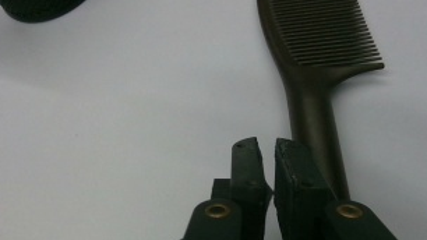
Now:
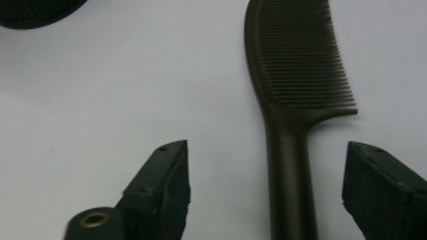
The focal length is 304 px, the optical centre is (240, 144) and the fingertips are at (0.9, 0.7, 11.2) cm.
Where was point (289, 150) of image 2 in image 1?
[312, 109]
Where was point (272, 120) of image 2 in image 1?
[292, 81]
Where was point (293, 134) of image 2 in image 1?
[316, 93]
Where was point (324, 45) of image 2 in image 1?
[343, 0]
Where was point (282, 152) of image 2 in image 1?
[305, 112]
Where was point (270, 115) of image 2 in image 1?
[291, 77]
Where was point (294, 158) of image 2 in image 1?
[318, 117]
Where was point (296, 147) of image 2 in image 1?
[319, 106]
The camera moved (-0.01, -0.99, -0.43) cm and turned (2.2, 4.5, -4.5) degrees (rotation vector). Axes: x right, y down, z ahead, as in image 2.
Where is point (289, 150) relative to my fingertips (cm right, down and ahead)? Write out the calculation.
Same point in image 1: (312, 109)
Lens distortion: small
With the camera's turn undone = (312, 109) rotated by (-2.2, -4.5, 4.5) degrees = (289, 126)
Parallax in y = 126 - 150 = -24 px
Pixels from centre = 126 - 144 = -18 px
Depth = (focal length * move down - pixels from centre * move ahead) / parallax = (304 * (-0.99) - (-18) * (-0.43)) / (-24) = (-300.96 - 7.74) / (-24) = -308.7 / (-24) = 12.9 cm
Right of the camera = (x - centre x) * depth / focal length = (289 - 240) * 12.9 / 304 = 2.1 cm
Down from the camera = (y - centre y) * depth / focal length = (150 - 144) * 12.9 / 304 = 0.3 cm
From the fingertips = (right, down, depth) - fingertips = (2.1, 0.3, 12.9) - (0.9, 0.7, 11.2) = (1.2, -0.4, 1.7) cm
Between the fingers? no
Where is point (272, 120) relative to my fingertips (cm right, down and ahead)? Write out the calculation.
Same point in image 1: (292, 81)
Lens distortion: small
With the camera's turn undone = (292, 81) rotated by (-2.2, -4.5, 4.5) degrees = (272, 97)
Parallax in y = 97 - 120 = -23 px
Pixels from centre = 97 - 144 = -47 px
Depth = (focal length * move down - pixels from centre * move ahead) / parallax = (304 * (-0.99) - (-47) * (-0.43)) / (-23) = (-300.96 - 20.21) / (-23) = -321.17 / (-23) = 14.0 cm
Right of the camera = (x - centre x) * depth / focal length = (272 - 240) * 14.0 / 304 = 1.5 cm
Down from the camera = (y - centre y) * depth / focal length = (120 - 144) * 14.0 / 304 = -1.1 cm
From the fingertips = (right, down, depth) - fingertips = (1.5, -1.1, 14.0) - (0.9, 0.7, 11.2) = (0.6, -1.8, 2.8) cm
Between the fingers? no
